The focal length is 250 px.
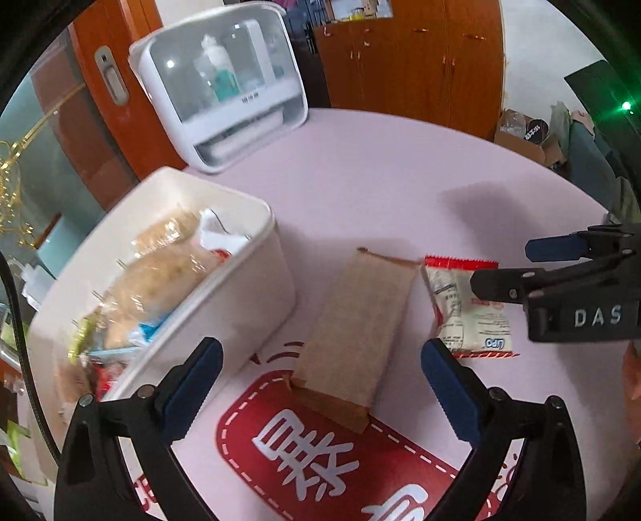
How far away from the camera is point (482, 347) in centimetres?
12.7

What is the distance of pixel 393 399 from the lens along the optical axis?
139mm

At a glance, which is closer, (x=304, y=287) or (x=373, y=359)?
(x=373, y=359)

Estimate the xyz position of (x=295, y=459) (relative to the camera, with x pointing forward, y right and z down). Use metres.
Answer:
(0.125, -0.015, 0.121)

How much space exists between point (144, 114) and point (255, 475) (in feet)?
1.969

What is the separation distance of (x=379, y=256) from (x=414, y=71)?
1.706 metres

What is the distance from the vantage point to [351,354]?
15.0cm

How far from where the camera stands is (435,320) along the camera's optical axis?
16.3 cm

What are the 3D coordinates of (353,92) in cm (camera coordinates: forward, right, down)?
(157.3, 27.6, -142.5)

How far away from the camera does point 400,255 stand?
0.204 meters

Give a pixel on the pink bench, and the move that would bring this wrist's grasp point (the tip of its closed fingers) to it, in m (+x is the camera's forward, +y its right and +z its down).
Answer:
(381, 192), offset (0.129, 0.070, -0.123)

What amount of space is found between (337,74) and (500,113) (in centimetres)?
126.5

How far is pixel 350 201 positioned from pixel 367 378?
185mm

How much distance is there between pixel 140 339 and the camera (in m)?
0.127

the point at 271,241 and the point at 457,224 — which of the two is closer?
the point at 271,241

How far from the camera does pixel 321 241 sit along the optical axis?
0.232 meters

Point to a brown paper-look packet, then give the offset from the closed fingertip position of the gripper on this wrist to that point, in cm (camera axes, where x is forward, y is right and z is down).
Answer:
[356, 325], offset (3.1, 2.5, 0.1)

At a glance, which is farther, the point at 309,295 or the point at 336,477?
the point at 309,295

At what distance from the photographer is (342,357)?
0.150 m
